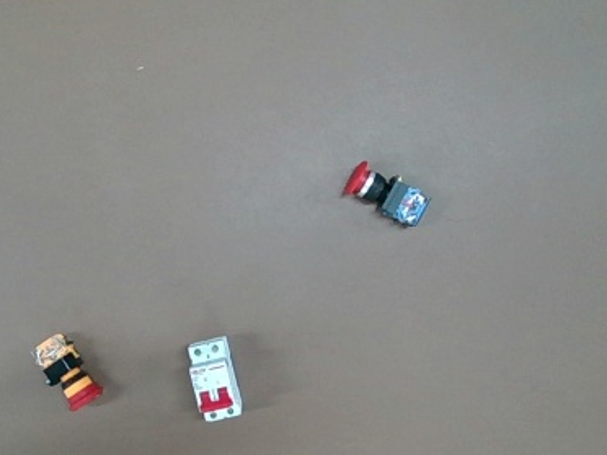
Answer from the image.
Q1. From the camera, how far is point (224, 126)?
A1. 65.5 cm

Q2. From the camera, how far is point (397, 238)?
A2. 66.2 cm

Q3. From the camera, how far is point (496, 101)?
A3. 66.9 cm

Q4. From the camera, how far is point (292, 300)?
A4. 65.5 cm

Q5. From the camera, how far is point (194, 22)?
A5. 65.5 cm

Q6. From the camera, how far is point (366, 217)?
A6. 66.1 cm

